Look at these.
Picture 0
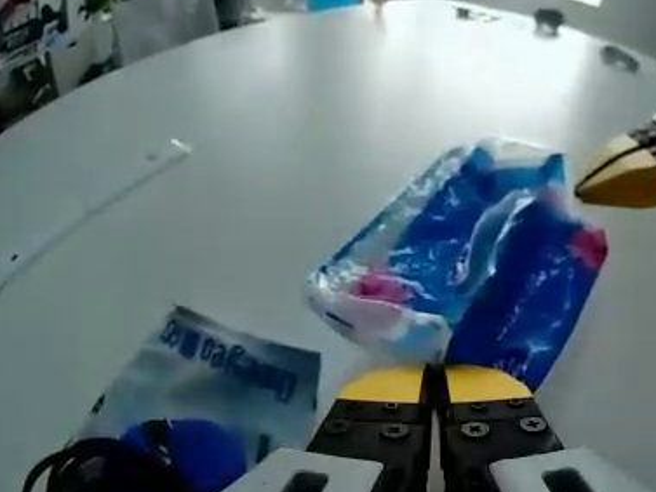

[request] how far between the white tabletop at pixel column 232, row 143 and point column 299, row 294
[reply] 22.3 cm.
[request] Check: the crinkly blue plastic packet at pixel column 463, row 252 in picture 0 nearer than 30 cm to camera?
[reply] Yes.
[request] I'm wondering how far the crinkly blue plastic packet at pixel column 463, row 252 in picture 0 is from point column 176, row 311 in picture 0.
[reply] 16.5 cm.
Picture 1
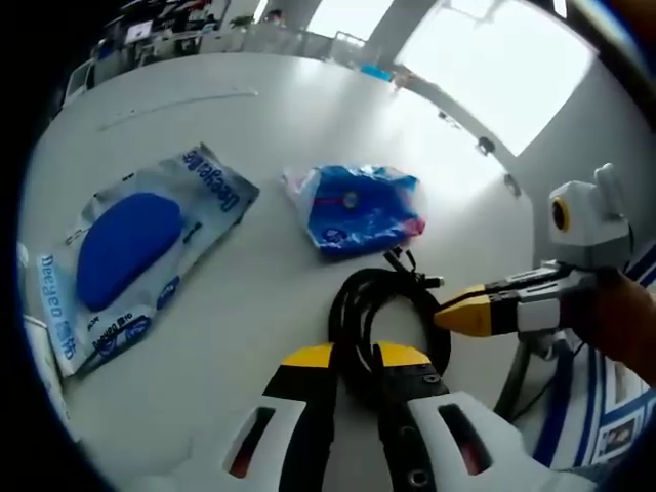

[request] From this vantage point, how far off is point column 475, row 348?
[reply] 18.2 cm.
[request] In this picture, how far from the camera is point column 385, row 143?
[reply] 34.9 cm.
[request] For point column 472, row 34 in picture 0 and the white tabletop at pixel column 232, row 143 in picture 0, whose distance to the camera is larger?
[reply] Point column 472, row 34 in picture 0.
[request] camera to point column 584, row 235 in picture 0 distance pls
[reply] 14.6 cm.
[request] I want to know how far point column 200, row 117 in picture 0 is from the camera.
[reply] 44.6 cm.
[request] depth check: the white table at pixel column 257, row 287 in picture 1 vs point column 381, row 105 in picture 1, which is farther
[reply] Point column 381, row 105 in picture 1.
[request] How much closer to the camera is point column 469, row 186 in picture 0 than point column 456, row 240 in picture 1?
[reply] 9.7 cm.
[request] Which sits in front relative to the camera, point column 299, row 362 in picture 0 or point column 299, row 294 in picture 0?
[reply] Point column 299, row 362 in picture 0.
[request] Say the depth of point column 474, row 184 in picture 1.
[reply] 46.1 cm.
